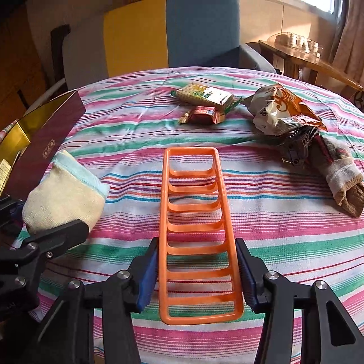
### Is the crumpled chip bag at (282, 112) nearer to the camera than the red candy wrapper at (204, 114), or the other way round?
crumpled chip bag

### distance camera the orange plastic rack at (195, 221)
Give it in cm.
14

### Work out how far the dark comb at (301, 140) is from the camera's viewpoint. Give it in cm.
13

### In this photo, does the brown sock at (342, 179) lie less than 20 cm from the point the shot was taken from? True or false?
true

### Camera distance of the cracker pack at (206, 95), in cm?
24

